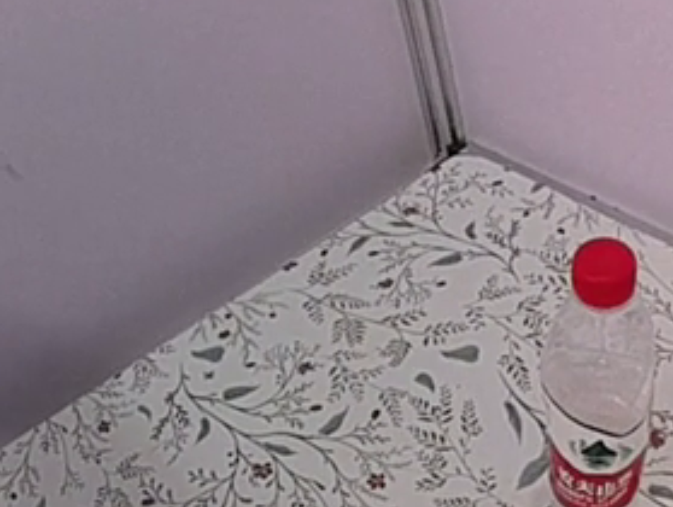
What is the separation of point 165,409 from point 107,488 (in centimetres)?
8.9

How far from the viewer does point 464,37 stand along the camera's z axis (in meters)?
0.821

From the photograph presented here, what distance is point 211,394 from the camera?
2.252ft

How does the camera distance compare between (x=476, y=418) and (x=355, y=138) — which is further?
(x=355, y=138)

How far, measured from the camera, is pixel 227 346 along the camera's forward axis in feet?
2.394

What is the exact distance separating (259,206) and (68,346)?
0.777 ft

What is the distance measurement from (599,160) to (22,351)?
57.4 cm

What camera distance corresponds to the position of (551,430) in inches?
17.92

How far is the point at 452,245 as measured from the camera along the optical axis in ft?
2.513

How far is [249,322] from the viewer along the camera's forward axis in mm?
749

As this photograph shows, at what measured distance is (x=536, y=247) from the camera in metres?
0.733

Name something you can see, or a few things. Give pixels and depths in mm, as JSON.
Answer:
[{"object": "cap", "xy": [604, 274], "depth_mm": 371}, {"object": "red-and-white label", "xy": [597, 469], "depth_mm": 438}]

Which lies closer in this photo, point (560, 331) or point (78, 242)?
point (560, 331)

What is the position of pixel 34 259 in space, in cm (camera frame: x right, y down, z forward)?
(-27.0, 0.5, 70.5)

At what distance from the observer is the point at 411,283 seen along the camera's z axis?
73.9 cm

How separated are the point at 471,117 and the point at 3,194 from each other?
0.497 m

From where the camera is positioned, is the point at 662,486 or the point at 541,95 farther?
the point at 541,95

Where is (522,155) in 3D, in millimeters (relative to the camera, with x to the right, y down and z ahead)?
(196, -102, 848)
